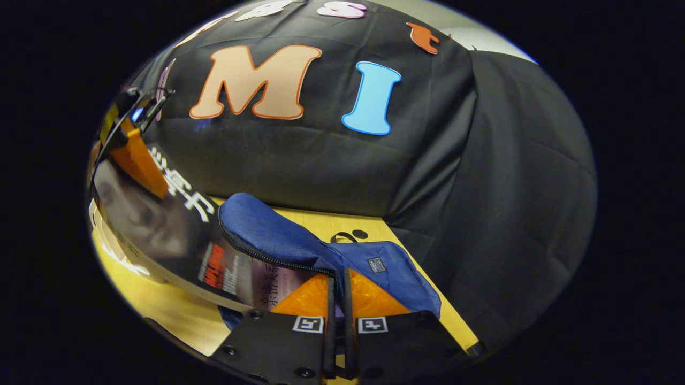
Tell me the distance between the camera and the blue schoolbag at <385, 272>. -> It's 27.2 centimeters away.
Verify: point <311, 312> has smaller depth from the camera than point <481, 222>. -> Yes
Please estimate how far the blue schoolbag at <385, 272> lies from point <341, 71>. -> That's roughly 60.5 centimeters.
Need the closer of point <406, 201> and point <264, 153> to the camera. -> Point <264, 153> is in front.
